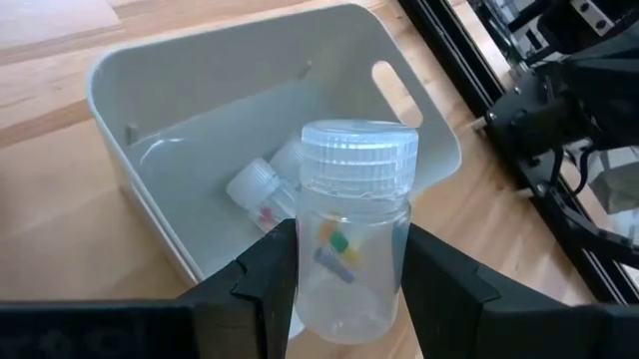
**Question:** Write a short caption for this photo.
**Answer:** Robot gripper holding a clear bottle above a bin

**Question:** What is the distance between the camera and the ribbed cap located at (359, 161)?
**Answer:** 8.7 cm

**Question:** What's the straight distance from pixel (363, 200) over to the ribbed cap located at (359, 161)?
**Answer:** 1.1 cm

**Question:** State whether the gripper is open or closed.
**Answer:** Closed around an object

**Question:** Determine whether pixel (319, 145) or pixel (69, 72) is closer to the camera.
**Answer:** pixel (319, 145)

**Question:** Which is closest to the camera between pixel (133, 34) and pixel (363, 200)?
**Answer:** pixel (363, 200)

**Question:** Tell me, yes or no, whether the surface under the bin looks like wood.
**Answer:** Yes, the surface has a visible wood grain.

